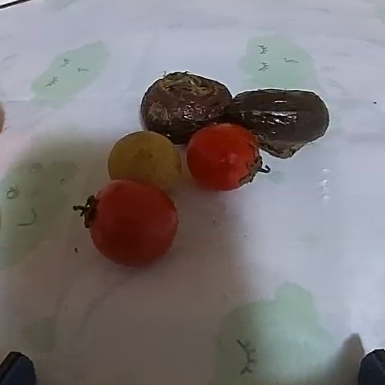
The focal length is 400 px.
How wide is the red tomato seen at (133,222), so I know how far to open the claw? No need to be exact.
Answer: 0.03m.
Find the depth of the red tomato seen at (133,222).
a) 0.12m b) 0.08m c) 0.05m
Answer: a
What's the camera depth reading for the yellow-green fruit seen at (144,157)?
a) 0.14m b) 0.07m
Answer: a
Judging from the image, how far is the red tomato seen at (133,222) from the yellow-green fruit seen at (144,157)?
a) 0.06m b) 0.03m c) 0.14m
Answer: b
